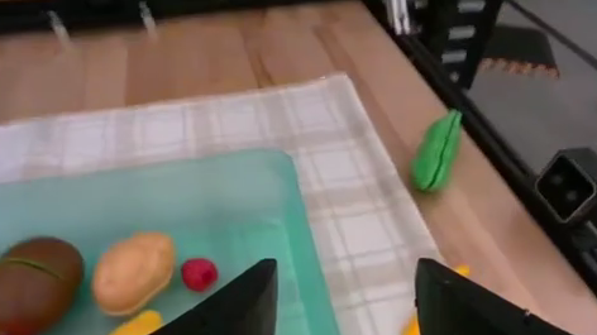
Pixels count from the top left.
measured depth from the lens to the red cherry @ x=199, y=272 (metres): 0.272
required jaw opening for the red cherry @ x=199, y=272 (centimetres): 2.2
